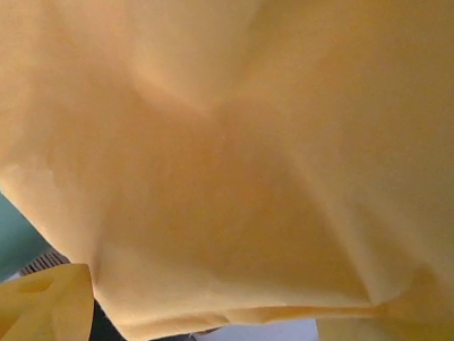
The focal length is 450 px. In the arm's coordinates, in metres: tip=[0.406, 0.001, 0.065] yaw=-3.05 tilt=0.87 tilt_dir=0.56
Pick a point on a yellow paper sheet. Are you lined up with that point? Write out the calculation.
Yellow paper sheet: pixel (249, 180)
Going straight down, the gripper lands at: (204, 286)
Gap right in the image ≈ -0.002 m
Gap up in the image ≈ 0.024 m
Image right, in the arm's axes = (cos(yaw), sin(yaw)) = (cos(-3.05), sin(-3.05)) = (-0.996, -0.091)
Image up, in the arm's axes = (-sin(yaw), cos(yaw)) = (0.091, -0.996)
Move = gap right × image right + gap up × image up = -0.002 × (-0.996, -0.091) + 0.024 × (0.091, -0.996) = (0.004, -0.024) m
New position = tip + move = (0.406, 0.001) + (0.004, -0.024) = (0.410, -0.023) m
Length of the move = √(0.004² + (-0.024)²) = 0.024 m
Lined up (within 0.02 m)? 0.024 ≥ 0.02, so no
